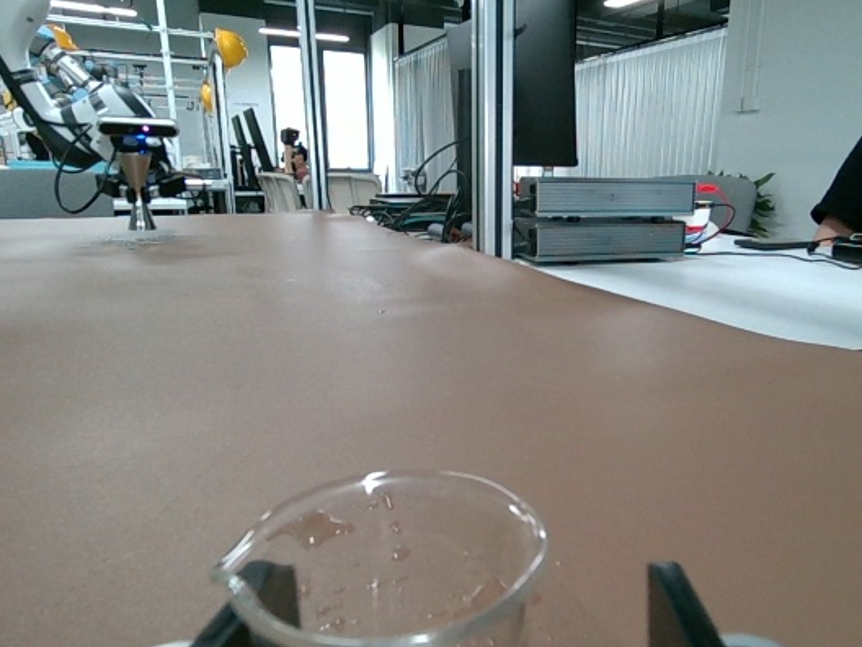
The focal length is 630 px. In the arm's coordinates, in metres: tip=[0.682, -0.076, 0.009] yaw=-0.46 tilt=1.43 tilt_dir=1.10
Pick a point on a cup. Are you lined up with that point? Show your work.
Cup: pixel (387, 593)
Spot straight below the gripper: (471, 611)
Gap right in the picture ≈ -0.021 m
Gap up in the picture ≈ -0.003 m
Picture right, in the arm's axes = (cos(yaw), sin(yaw)) = (cos(-0.46), sin(-0.46)) = (0.896, -0.444)
Picture up, in the arm's axes = (-sin(yaw), cos(yaw)) = (0.444, 0.896)
Move = gap right × picture right + gap up × picture up = -0.021 × (0.896, -0.444) + (-0.003) × (0.444, 0.896) = (-0.020, 0.007) m
Goal = tip + move = (0.682, -0.076) + (-0.020, 0.007) = (0.662, -0.069) m
Length of the move = √((-0.020)² + 0.007²) = 0.021 m
Lined up (within 0.02 m)? 0.021 ≥ 0.02, so no
